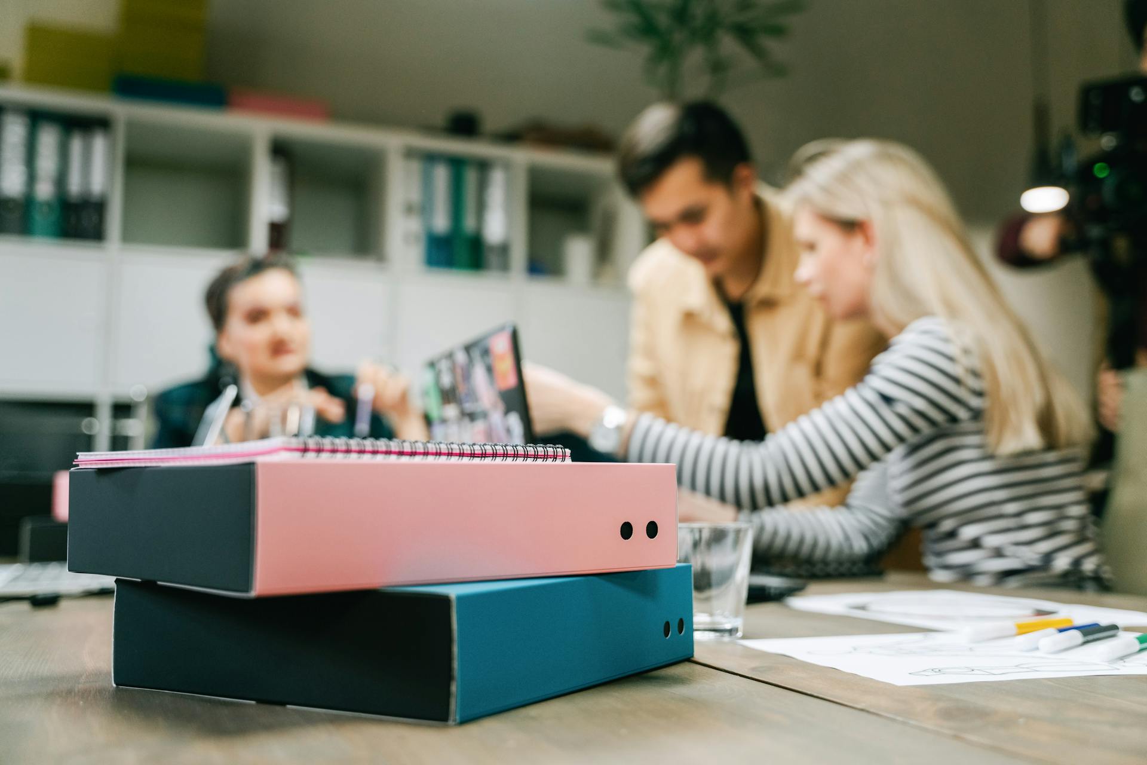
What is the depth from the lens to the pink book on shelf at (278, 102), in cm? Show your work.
Edges: (228, 99), (328, 110)
True size parallel to the image plane ≈ 29.5 cm
Size in pixels = √((328 - 228)² + (110 - 99)²) = 101 px
Focal length ≈ 900 px
Distance from the camera = focal length · true size / size in pixels = 900 · 29.5 / 101 = 262.9 cm
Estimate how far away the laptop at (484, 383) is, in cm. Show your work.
Edges: (508, 323), (508, 443)
True size parallel to the image plane ≈ 14.1 cm
Size in pixels = 443 - 323 = 120 px
Distance from the camera = focal length · true size / size in pixels = 900 · 14.1 / 120 = 105.8 cm
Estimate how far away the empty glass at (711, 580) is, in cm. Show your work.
Edges: (713, 523), (713, 639)
True size parallel to the image plane ≈ 8.7 cm
Size in pixels = 639 - 523 = 116 px
Distance from the camera = focal length · true size / size in pixels = 900 · 8.7 / 116 = 67.5 cm
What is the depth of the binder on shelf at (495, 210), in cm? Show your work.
Edges: (495, 162), (495, 271)
True size parallel to the image plane ≈ 34.4 cm
Size in pixels = 271 - 162 = 109 px
Distance from the camera = focal length · true size / size in pixels = 900 · 34.4 / 109 = 284.0 cm
